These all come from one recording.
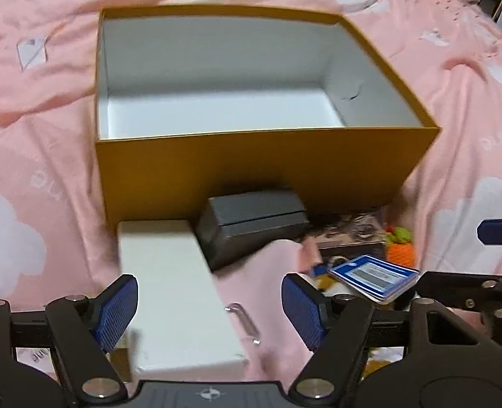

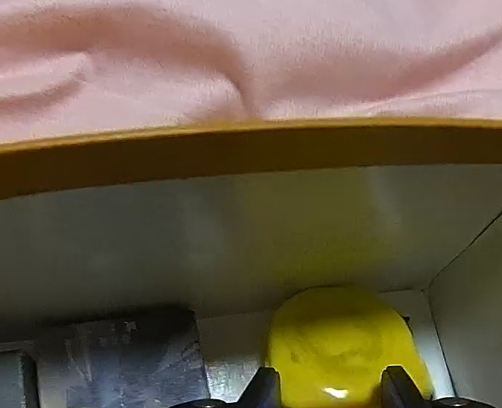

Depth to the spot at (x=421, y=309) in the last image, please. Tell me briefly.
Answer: Approximately 21.0 cm.
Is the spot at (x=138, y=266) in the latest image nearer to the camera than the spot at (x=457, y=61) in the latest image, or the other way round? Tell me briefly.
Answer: The spot at (x=138, y=266) in the latest image.
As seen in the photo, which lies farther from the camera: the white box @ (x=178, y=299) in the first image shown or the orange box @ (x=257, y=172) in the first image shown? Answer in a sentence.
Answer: The farther one is the orange box.
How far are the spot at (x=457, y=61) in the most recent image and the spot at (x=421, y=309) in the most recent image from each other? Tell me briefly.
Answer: approx 14.2 cm
